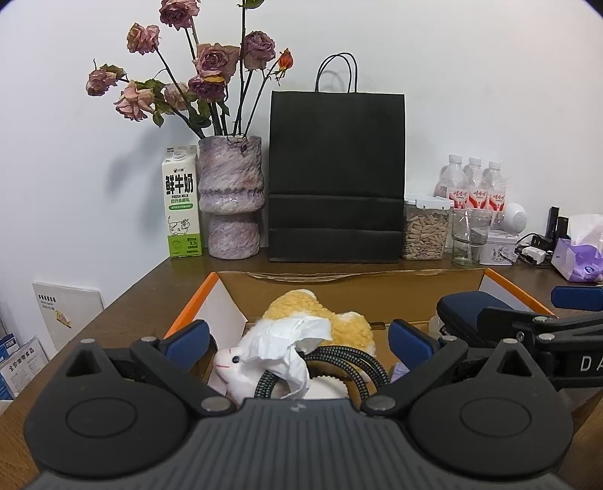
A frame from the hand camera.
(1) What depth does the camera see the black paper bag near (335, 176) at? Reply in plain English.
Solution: The depth of the black paper bag near (335, 176) is 497 mm.
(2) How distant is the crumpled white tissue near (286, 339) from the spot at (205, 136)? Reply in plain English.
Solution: A straight line from the spot at (205, 136) to the crumpled white tissue near (286, 339) would be 461 mm long.
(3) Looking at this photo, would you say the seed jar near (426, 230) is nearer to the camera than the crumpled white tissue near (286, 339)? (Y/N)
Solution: N
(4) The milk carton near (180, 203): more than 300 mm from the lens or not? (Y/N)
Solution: Y
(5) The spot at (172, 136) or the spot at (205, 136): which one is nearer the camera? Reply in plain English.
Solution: Comparing the spot at (172, 136) with the spot at (205, 136), the nearer to the camera is the spot at (205, 136).
